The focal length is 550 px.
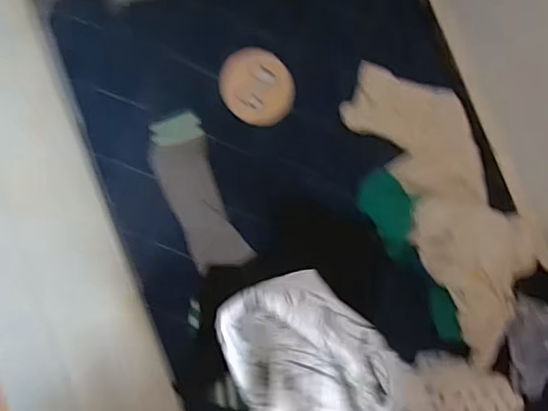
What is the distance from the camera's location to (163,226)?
33.01 inches

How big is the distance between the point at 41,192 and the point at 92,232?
106 millimetres

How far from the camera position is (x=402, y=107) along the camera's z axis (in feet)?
2.892

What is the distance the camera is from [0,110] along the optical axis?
84.8cm

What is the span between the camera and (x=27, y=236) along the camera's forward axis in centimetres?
87.9

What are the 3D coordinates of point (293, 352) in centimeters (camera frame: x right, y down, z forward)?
(1.8, 13.7, 51.7)

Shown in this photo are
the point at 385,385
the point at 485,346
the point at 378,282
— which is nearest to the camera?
the point at 385,385

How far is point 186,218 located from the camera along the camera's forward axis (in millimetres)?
843

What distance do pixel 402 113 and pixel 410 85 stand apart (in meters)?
0.046

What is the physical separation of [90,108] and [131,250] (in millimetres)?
230

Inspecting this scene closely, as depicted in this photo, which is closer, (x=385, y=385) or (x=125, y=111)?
(x=385, y=385)

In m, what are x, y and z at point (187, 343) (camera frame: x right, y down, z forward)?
(-0.129, 0.204, 0.821)

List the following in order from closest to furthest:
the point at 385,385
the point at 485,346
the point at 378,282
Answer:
the point at 385,385
the point at 485,346
the point at 378,282

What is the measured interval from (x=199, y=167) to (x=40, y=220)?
27.6cm

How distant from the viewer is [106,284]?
945 mm

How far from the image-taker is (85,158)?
36.75 inches

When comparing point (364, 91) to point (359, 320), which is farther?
point (364, 91)

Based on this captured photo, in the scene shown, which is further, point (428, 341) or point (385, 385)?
point (428, 341)

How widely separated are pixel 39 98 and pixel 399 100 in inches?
22.70

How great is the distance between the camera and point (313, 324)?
0.508 metres

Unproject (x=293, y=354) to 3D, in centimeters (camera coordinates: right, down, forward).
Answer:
(1.8, 13.9, 51.6)

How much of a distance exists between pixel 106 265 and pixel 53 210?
128mm

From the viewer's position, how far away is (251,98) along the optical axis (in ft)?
2.870
